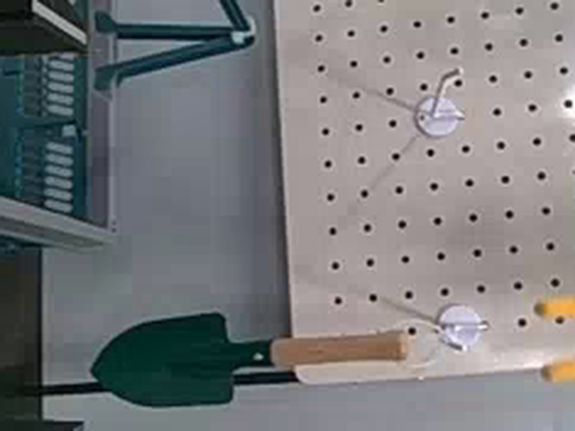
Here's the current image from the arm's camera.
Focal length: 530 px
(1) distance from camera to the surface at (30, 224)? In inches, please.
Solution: Close to 12 inches.
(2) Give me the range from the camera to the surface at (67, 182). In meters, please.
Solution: 0.41 meters from the camera.
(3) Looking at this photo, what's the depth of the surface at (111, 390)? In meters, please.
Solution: The surface at (111, 390) sits about 0.36 meters away.
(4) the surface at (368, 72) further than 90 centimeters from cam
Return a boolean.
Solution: false
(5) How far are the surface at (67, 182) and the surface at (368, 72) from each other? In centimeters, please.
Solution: I'd say 26 centimeters.
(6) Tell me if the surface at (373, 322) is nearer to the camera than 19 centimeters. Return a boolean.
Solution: false
